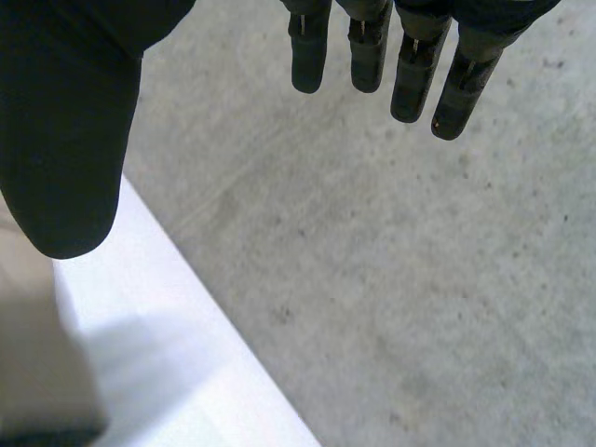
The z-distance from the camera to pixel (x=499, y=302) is 47 centimetres.
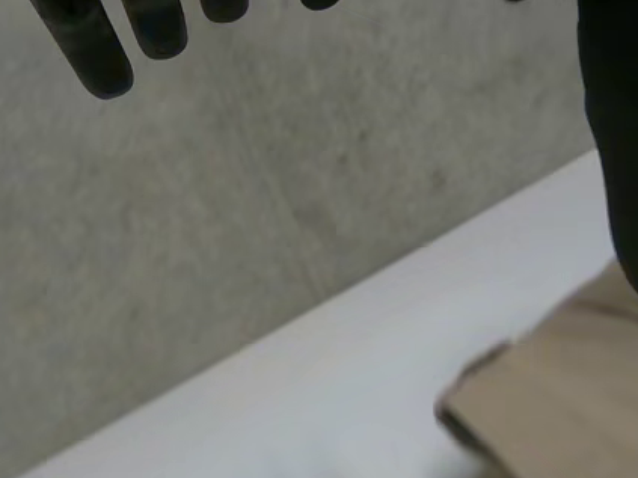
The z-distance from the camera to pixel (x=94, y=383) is 67 centimetres.
